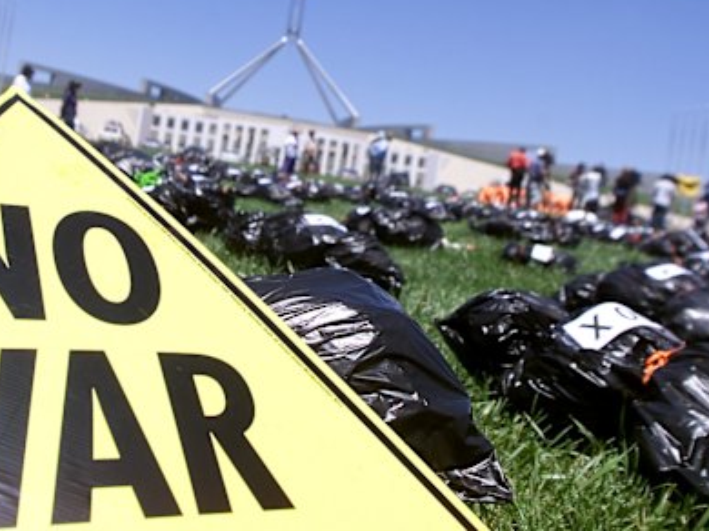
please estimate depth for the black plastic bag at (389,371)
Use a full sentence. Measured from the camera, the black plastic bag at (389,371) is 1.730 meters away.
